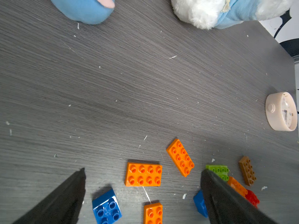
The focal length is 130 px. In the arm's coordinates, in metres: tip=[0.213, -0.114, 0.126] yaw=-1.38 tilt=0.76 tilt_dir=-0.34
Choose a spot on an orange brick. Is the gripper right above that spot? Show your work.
Orange brick: pixel (143, 174)
Where the gripper would land: (109, 154)
Gap right in the image: about 0.055 m
Gap up in the image: about -0.032 m
Image right, in the arm's axes = (cos(yaw), sin(yaw)) = (cos(-1.38), sin(-1.38)) = (0.190, -0.982)
Image up, in the arm's axes = (-sin(yaw), cos(yaw)) = (0.982, 0.190)
Move = gap right * image right + gap up * image up = 0.055 * (0.190, -0.982) + (-0.032) * (0.982, 0.190) = (-0.021, -0.060) m
Target = tip + move = (0.213, -0.114) + (-0.021, -0.060) = (0.192, -0.174) m
Distance to move = sqrt((-0.021)^2 + (-0.060)^2) = 0.064 m
Lined up (within 0.02 m)? 0.064 >= 0.02, so no
